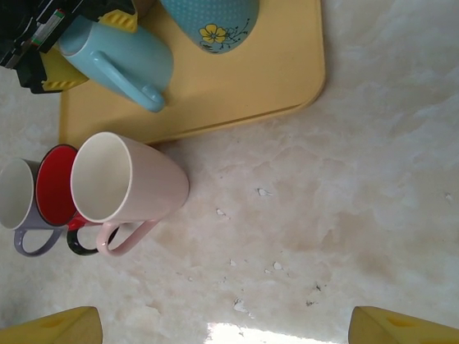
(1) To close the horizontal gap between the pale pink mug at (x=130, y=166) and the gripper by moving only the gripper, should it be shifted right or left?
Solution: Left
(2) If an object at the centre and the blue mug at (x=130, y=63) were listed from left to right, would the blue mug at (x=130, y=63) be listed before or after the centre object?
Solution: Before
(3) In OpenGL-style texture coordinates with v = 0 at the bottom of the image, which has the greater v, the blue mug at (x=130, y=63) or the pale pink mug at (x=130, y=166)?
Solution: The blue mug
